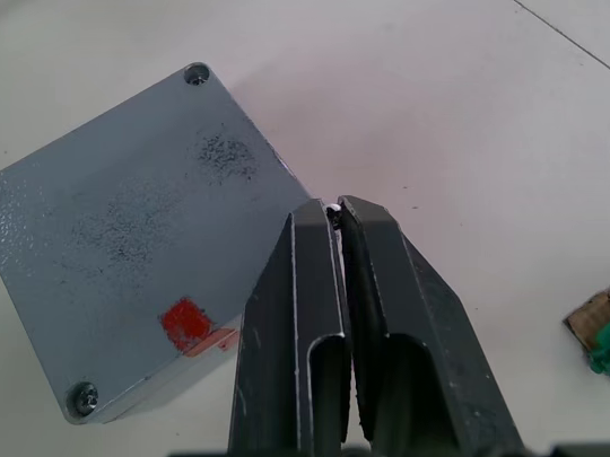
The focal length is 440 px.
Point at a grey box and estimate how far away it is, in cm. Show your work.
Pixel: (132, 234)
Opposite edges: (21, 316), (286, 168)
Size in the image = √((286 − 21)² + (316 − 168)²) = 304 px
Physical size ≈ 7.3 cm
Distance from the camera = focal length × physical size / size in the image = 440 × 7.3 / 304 = 10.6 cm
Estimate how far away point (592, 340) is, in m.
0.147
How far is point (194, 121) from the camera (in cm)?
12.5
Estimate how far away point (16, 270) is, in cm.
10.7
